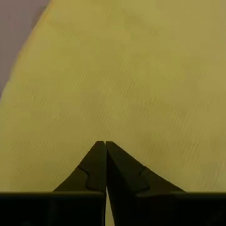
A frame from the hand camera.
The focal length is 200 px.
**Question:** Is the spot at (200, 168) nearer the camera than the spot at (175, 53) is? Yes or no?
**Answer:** Yes

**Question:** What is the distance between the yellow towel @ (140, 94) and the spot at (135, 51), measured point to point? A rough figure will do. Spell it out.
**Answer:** Thirty-two millimetres

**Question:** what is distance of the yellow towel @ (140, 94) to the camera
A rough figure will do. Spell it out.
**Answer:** One hundred thirty-seven millimetres

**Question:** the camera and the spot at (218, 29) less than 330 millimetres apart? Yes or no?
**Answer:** Yes

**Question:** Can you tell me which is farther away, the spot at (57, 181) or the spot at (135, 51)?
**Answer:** The spot at (135, 51)

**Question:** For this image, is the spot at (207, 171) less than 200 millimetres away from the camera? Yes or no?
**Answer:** Yes

